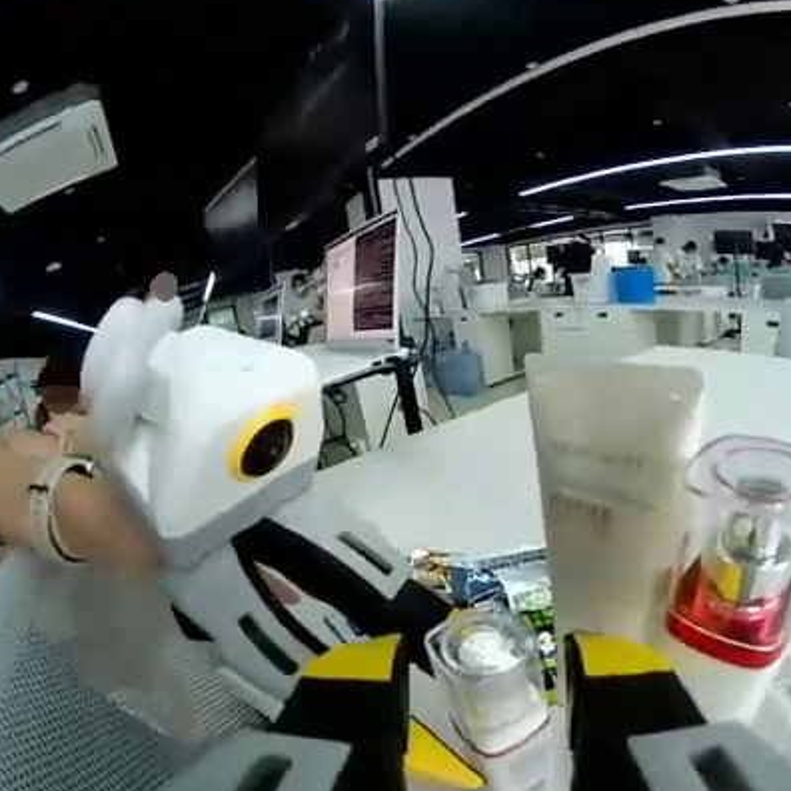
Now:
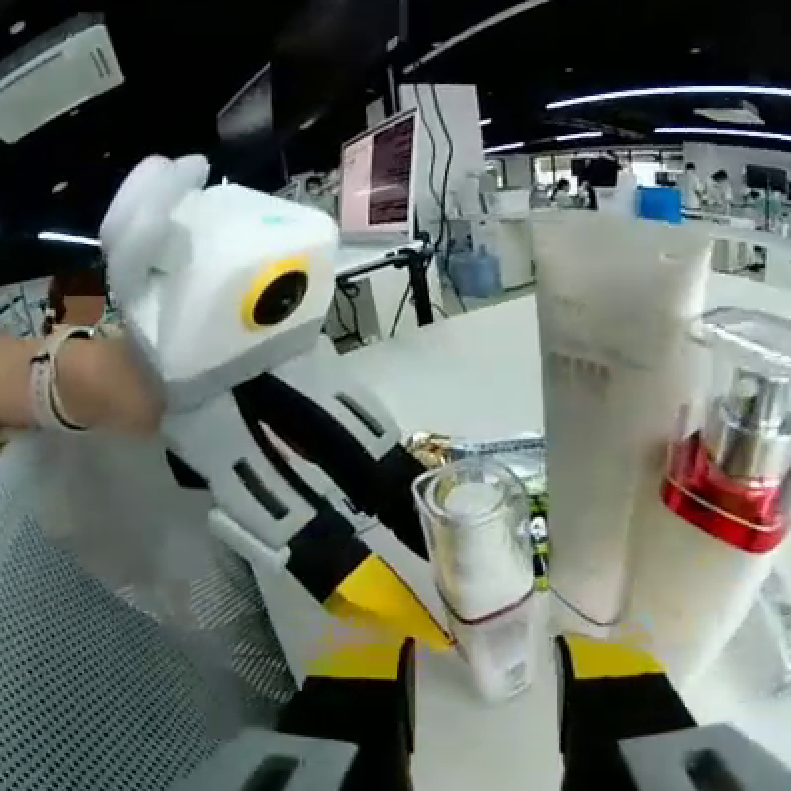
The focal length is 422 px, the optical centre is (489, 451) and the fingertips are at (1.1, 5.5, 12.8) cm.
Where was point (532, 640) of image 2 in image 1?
[550, 756]
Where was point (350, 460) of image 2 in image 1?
[360, 599]
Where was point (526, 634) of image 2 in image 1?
[545, 756]
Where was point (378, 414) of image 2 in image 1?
[384, 550]
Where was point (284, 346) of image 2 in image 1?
[278, 493]
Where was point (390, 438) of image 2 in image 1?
[400, 575]
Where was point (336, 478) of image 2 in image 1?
[343, 617]
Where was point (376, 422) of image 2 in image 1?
[383, 559]
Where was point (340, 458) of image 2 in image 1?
[349, 597]
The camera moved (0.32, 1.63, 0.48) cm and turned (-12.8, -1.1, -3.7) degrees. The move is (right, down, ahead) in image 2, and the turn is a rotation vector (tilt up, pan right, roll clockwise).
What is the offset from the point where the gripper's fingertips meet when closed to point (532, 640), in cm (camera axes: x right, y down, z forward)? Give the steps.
In image 1: (550, 756)
Lens distortion: too large to triangulate
Depth ≈ 14.9 cm
Right of the camera ≈ 1.6 cm
Down from the camera ≈ 7.2 cm
From the fingertips = (right, down, depth) - fingertips = (1.6, 7.2, 14.9) - (1.1, 5.5, 12.8) = (0.5, 1.7, 2.1) cm
Between the fingers? no
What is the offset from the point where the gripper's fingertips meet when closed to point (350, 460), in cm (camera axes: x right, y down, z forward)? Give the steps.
In image 1: (360, 599)
Lens distortion: too large to triangulate
Depth ≈ 16.2 cm
Right of the camera ≈ -5.6 cm
Down from the camera ≈ 0.3 cm
From the fingertips = (right, down, depth) - fingertips = (-5.6, 0.3, 16.2) - (1.1, 5.5, 12.8) = (-6.7, -5.2, 3.4) cm
Between the fingers? no
